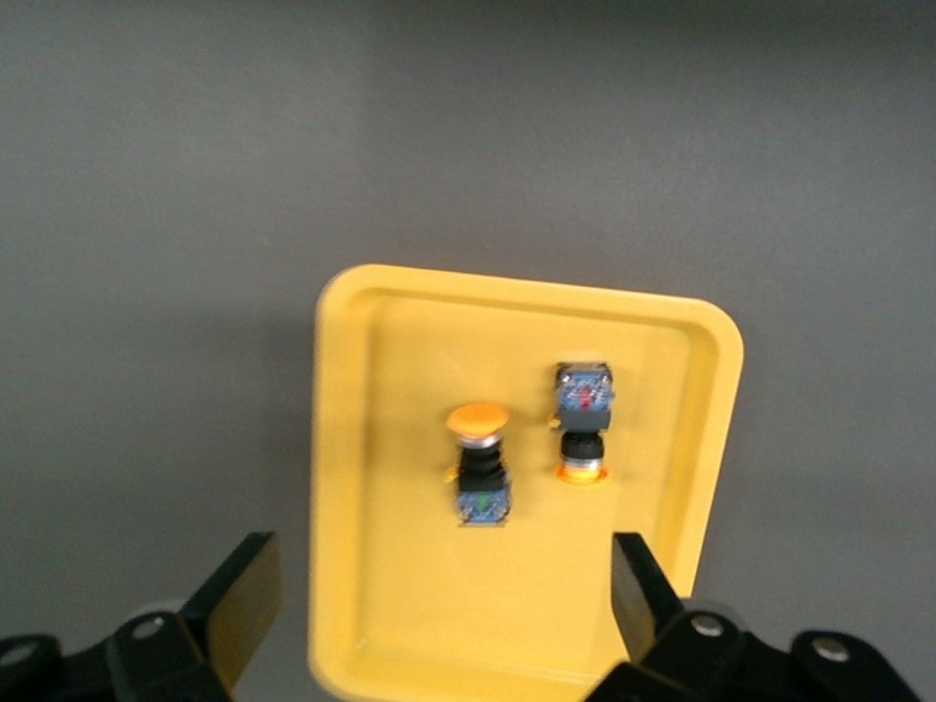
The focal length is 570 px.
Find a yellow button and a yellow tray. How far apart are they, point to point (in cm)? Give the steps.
Yellow button: pixel (476, 420), depth ≈ 37.2 cm
Yellow tray: pixel (436, 610), depth ≈ 44.0 cm
Difference in the image plane ≈ 16.0 cm
Depth difference = 44.0 − 37.2 = 6.8 cm
Straight-line distance = √(difference in the image plane² + depth difference²) = √(16.0² + 6.8²) = 17.4 cm
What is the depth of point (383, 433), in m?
0.408
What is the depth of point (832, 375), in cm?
37.2
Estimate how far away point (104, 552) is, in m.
0.456
